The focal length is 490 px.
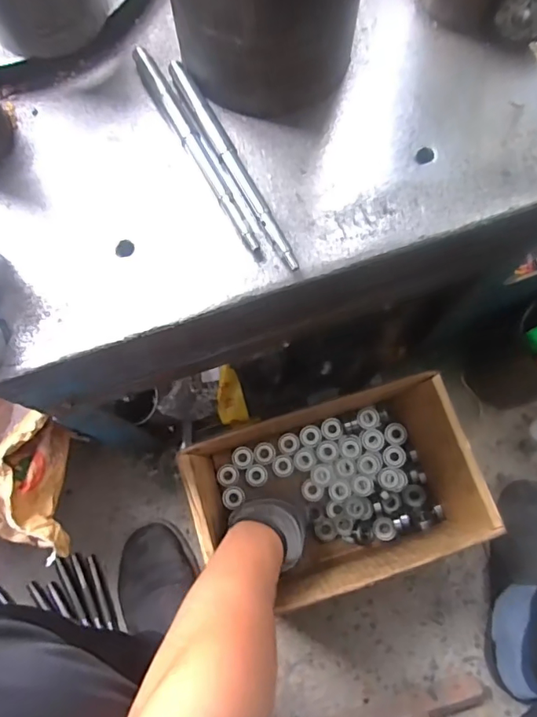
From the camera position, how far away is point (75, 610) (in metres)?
0.659

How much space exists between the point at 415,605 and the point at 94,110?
27.27 inches

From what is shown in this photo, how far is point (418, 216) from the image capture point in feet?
1.130

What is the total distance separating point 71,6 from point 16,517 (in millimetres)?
441

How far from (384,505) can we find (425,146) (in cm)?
47.7

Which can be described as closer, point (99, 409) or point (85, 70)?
point (85, 70)

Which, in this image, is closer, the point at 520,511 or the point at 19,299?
the point at 19,299

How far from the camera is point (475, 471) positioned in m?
0.531

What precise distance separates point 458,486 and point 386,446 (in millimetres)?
135

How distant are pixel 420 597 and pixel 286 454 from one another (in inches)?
10.47

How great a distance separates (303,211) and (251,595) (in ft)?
0.958

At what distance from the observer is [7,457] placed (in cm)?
48.5

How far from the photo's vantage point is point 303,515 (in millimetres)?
592

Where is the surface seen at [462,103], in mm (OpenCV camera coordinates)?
(146, -191, 368)

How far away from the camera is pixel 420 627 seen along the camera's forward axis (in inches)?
26.28

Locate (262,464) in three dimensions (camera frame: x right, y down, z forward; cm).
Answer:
(-0.8, 15.1, 69.9)

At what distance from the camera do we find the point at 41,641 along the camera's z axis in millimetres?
309

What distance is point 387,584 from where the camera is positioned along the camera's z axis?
67.6 centimetres

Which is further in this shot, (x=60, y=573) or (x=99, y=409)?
(x=60, y=573)

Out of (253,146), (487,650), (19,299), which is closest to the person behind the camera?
(19,299)

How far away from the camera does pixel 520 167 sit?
0.353m

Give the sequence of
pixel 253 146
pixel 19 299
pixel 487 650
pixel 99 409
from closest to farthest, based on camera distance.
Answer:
pixel 19 299, pixel 253 146, pixel 99 409, pixel 487 650

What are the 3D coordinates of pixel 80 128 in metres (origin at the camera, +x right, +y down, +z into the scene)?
(-0.140, -0.171, 0.365)
